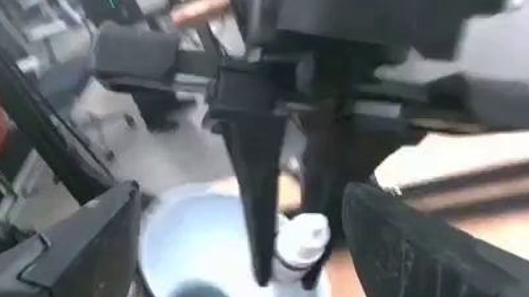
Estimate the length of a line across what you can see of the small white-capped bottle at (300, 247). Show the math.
Physical size: about 2.0 cm
Opposite edges: (275, 245), (324, 250)
Apparent size = sqrt((324 - 275)^2 + (250 - 245)^2) = 49 px
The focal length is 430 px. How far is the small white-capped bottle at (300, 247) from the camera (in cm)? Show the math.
Depth = focal length * physical size / apparent size = 430 * 2.0 / 49 = 17.6 cm
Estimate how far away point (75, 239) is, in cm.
7.4
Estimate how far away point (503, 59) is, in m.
2.07
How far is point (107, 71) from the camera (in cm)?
17.4
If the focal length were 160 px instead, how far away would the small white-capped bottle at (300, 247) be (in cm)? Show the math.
Depth = focal length * physical size / apparent size = 160 * 2.0 / 49 = 6.5 cm
